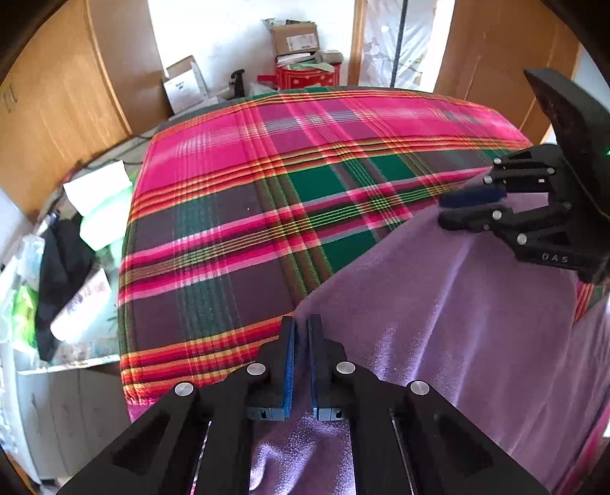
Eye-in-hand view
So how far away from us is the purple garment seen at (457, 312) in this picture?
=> Somewhere near 12.2 cm.
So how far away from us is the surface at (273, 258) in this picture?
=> Somewhere near 15.4 cm.
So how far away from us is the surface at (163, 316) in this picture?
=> Somewhere near 13.3 cm.
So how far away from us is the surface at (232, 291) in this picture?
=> Somewhere near 14.3 cm.
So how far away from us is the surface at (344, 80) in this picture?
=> Somewhere near 100.9 cm.
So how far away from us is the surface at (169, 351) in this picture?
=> Somewhere near 12.2 cm.
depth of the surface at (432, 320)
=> It's about 11.8 cm away.
